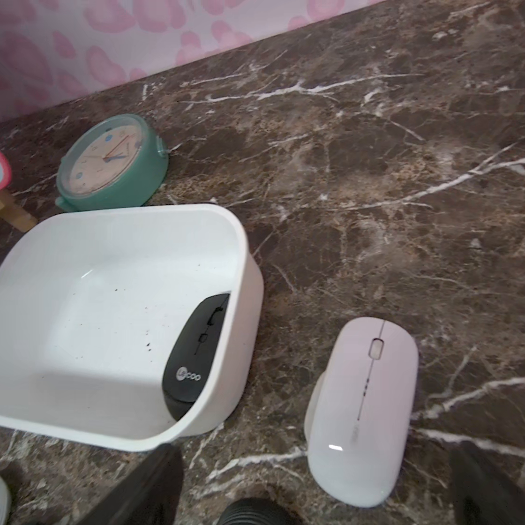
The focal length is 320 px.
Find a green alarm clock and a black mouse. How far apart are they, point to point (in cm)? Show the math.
Green alarm clock: pixel (112, 170), depth ≈ 35.4 cm
Black mouse: pixel (190, 362), depth ≈ 23.3 cm
Difference across the image ≈ 21.7 cm
Depth difference = 35.4 - 23.3 = 12.1 cm
Distance = √(difference across the image² + depth difference²) = √(21.7² + 12.1²) = 24.8 cm
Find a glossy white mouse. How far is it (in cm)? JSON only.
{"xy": [362, 401], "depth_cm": 19.4}
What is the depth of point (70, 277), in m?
0.329
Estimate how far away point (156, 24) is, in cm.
47.8
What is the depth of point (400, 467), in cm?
18.9
